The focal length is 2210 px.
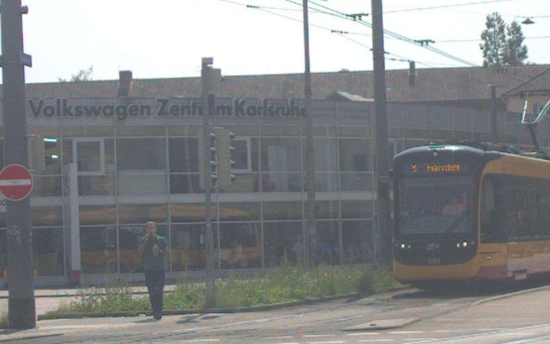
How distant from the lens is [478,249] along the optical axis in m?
50.1

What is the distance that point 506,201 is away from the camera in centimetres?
5128

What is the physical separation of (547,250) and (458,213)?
4724mm

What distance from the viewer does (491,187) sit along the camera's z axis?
51.7 m

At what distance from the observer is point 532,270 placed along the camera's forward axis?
52581 mm

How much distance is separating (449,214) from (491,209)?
140 cm

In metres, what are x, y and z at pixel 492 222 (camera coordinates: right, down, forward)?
(4.95, 1.15, 50.40)

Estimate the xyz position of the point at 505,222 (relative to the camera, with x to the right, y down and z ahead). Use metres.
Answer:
(5.32, 1.16, 50.94)

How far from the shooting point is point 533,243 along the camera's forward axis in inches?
2065

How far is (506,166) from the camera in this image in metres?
50.7

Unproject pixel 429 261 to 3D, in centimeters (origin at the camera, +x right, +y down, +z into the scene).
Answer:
(349, 202, 5007)

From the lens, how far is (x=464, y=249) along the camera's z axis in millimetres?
50163

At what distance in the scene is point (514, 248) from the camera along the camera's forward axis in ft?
167

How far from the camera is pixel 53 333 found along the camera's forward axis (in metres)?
33.7
